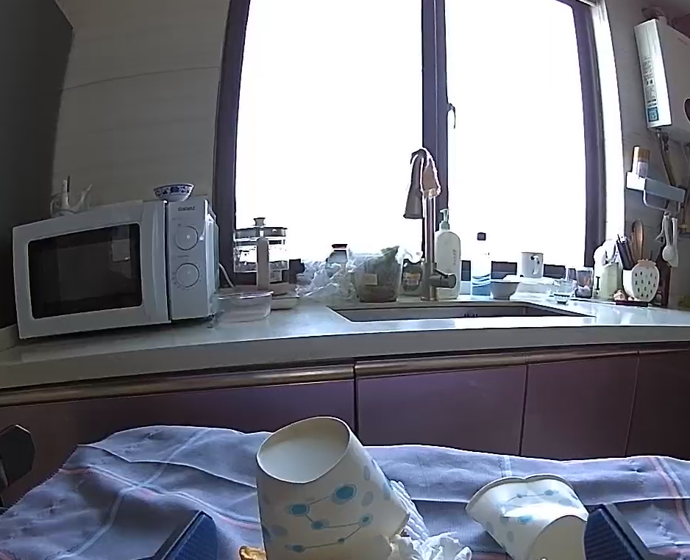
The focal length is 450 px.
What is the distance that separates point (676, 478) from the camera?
31.9 centimetres

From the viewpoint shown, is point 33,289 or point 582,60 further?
point 582,60

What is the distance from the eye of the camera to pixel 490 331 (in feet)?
2.631

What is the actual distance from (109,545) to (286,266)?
0.988 meters

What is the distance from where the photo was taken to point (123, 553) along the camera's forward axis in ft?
0.905

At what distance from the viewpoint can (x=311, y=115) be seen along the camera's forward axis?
56.85 inches

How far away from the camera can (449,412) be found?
78.8 centimetres

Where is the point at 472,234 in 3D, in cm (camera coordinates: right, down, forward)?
(39.1, -15.3, 137.6)

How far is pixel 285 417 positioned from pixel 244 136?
1.005m

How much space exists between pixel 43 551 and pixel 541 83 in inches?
78.48

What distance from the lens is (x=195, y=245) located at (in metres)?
0.901

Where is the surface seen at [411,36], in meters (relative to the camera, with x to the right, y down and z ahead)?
(0.208, -0.918, 1.490)

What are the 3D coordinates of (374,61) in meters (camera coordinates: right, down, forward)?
(0.078, -0.786, 1.473)

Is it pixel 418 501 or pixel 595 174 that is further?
pixel 595 174

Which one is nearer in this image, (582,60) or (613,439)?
(613,439)

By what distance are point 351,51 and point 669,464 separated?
152.7cm

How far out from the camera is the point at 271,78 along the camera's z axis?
141.3cm

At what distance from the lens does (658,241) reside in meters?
1.497

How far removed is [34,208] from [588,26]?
2190 millimetres

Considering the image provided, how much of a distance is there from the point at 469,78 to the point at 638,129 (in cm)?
73.4

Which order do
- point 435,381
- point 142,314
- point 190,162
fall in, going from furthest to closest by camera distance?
point 190,162
point 142,314
point 435,381

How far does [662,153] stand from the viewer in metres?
1.530

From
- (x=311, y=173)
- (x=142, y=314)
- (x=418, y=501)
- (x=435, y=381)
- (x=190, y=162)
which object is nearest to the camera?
(x=418, y=501)
